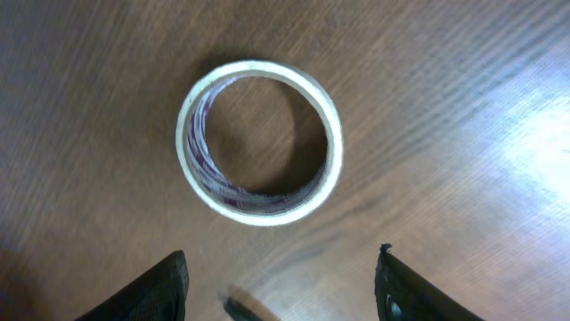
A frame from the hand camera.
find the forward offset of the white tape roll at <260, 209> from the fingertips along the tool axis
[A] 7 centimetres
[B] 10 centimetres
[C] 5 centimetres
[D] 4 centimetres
[A]
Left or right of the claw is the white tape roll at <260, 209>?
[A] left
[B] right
[A]
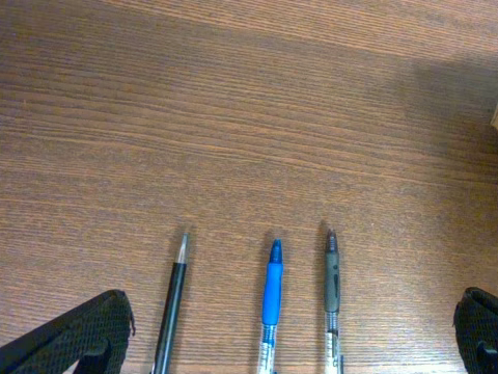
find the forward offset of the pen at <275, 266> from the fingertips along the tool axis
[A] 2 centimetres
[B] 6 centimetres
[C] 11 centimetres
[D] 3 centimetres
[C]
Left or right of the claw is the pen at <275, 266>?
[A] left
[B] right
[A]
